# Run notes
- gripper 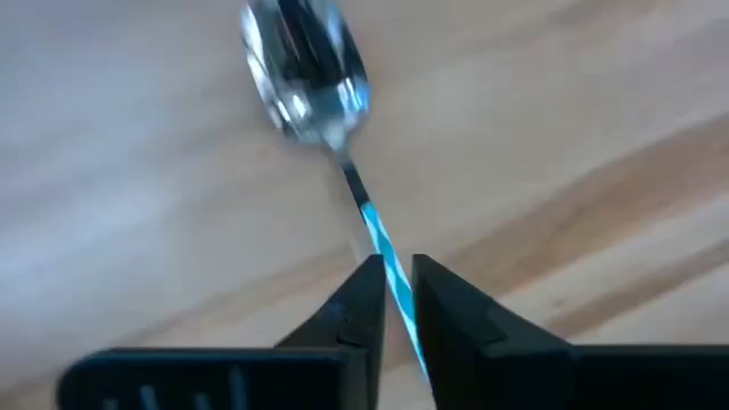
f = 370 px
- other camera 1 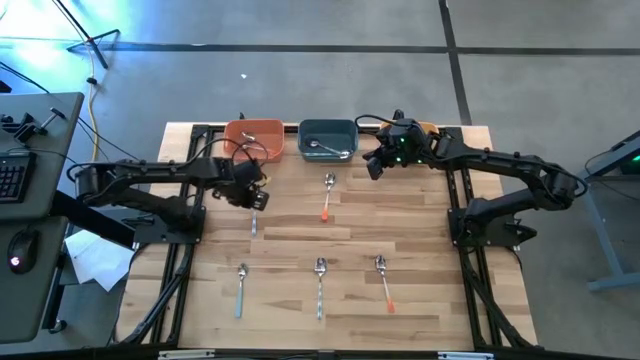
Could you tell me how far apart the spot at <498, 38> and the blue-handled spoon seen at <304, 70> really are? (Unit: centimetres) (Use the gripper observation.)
Approx. 7.9 cm

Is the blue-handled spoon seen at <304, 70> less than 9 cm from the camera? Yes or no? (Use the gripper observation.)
No

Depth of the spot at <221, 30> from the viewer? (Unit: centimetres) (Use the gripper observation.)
Approx. 12.1 cm

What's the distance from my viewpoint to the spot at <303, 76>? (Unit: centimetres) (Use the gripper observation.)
Approx. 11.8 cm

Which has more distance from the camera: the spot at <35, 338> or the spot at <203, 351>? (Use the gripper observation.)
The spot at <35, 338>

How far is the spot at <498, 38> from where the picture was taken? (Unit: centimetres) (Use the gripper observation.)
Approx. 14.3 cm

